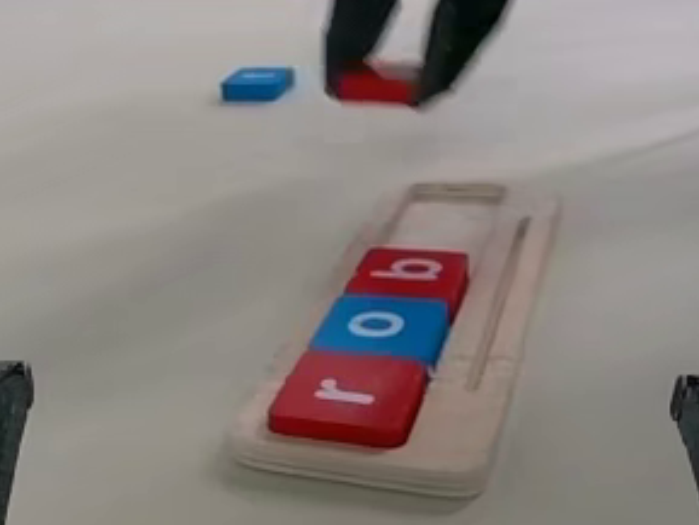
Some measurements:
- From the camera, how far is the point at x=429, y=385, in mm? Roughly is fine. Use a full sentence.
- Looking through the camera, the point at x=429, y=385 is about 227 mm away.
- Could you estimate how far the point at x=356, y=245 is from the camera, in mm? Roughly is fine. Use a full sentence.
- The distance between the lens and the point at x=356, y=245 is 305 mm.
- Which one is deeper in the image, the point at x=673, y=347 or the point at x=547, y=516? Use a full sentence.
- Comparing the point at x=547, y=516 with the point at x=673, y=347, the object at greater depth is the point at x=673, y=347.
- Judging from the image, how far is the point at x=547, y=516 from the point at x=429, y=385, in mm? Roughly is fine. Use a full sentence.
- The actual distance between the point at x=547, y=516 and the point at x=429, y=385 is close to 45 mm.
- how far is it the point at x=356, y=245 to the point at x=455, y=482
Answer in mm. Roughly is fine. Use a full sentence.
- Measured in 3D, the distance from the point at x=356, y=245 to the point at x=455, y=482 is 121 mm.
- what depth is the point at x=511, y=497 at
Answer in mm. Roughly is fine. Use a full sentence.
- The camera is separated from the point at x=511, y=497 by 201 mm.
